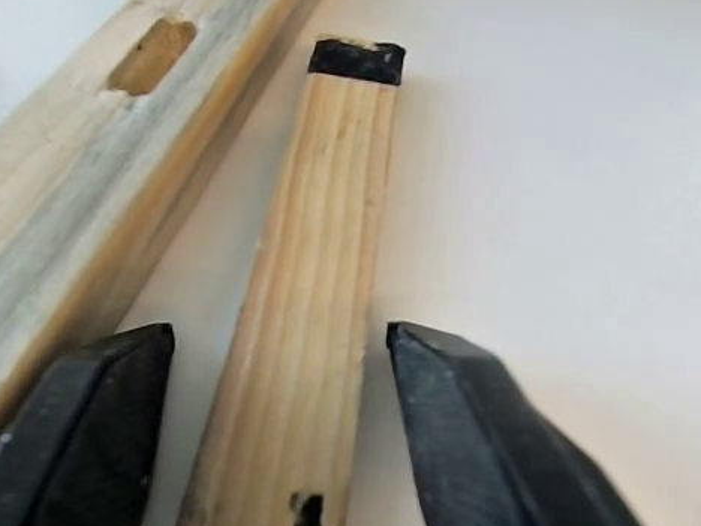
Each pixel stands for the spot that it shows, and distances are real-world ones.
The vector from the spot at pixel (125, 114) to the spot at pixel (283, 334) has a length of 6.1cm.
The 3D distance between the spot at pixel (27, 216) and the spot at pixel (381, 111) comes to 8.9cm.
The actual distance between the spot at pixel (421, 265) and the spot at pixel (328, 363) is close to 4.2cm.
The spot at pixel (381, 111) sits 12.9cm from the camera.
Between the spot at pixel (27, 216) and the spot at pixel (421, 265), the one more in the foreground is the spot at pixel (27, 216).
